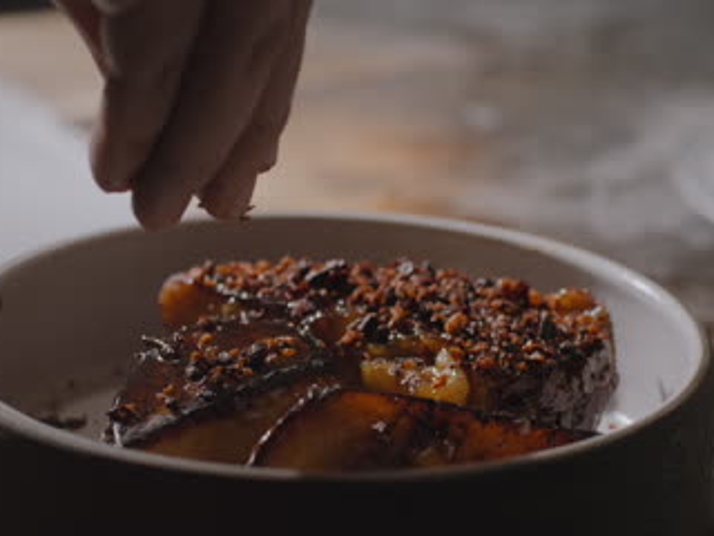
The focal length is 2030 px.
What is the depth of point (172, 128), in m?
0.384
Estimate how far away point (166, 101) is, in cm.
38.0
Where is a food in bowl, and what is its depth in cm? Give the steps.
Location: (364, 365)
Opposite edges: (132, 369), (614, 365)
Size in the image = √((614 - 132)² + (369 - 365)²) = 482 px
Actual size ≈ 10.5 cm
Distance from the camera = focal length × actual size / size in the image = 2030 × 10.5 / 482 = 44.2 cm
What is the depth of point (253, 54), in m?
0.381
